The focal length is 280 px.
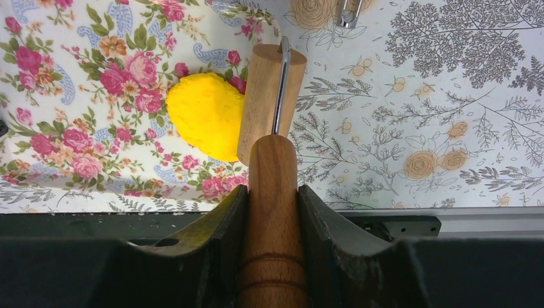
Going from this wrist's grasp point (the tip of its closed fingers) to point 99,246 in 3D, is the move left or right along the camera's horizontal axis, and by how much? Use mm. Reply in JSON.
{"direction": "left", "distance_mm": 21}

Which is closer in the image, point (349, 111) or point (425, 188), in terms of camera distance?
point (349, 111)

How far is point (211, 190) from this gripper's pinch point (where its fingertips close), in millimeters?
205

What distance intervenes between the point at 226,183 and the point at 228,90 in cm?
11.6

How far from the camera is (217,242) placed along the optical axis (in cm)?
7.9

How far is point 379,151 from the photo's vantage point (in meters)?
0.323

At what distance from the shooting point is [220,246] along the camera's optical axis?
81mm

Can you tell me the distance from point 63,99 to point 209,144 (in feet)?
0.518

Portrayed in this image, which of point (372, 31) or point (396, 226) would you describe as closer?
point (372, 31)

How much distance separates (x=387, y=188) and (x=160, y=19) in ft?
1.023

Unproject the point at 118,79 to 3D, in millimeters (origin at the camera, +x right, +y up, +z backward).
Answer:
(-157, 78, -276)

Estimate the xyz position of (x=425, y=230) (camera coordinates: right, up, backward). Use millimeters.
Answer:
(200, -97, -365)

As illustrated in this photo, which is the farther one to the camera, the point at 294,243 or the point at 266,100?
the point at 266,100

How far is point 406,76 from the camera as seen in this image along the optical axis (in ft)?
0.934

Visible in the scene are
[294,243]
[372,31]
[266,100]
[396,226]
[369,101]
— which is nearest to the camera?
[294,243]

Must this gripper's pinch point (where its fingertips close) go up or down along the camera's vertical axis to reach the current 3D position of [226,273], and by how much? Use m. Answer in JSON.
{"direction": "down", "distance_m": 0.021}

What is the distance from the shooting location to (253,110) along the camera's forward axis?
8.01 inches

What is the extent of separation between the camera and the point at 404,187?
34.6 centimetres

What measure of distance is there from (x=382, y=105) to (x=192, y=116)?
19.9 cm

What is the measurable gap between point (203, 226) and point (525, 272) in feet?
0.257

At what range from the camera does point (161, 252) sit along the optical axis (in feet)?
0.202

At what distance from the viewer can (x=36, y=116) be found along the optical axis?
0.292 metres

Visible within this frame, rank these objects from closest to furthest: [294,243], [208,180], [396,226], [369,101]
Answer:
[294,243] < [369,101] < [208,180] < [396,226]

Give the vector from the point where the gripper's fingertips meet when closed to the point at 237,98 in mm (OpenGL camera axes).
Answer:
(-36, 76, -124)

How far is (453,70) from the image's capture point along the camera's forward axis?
28.3 cm

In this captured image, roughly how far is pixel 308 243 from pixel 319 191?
0.800 ft

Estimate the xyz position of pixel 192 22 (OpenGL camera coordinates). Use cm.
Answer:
(-7.6, 12.5, -25.6)
